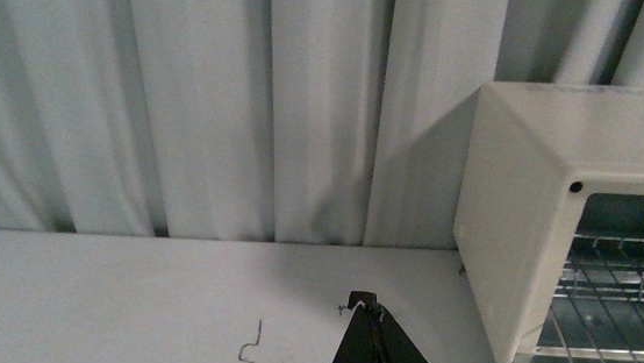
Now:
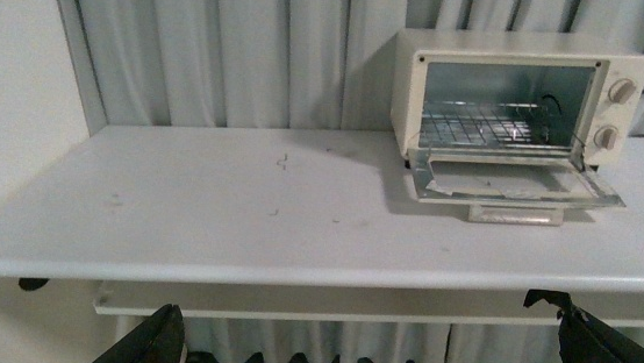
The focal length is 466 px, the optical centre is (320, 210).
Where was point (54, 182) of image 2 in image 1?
hidden
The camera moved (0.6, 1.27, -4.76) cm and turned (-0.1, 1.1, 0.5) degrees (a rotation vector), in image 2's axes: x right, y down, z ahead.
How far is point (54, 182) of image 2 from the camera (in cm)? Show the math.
In image 1: hidden, so can't triangulate
Depth: about 70.6 cm
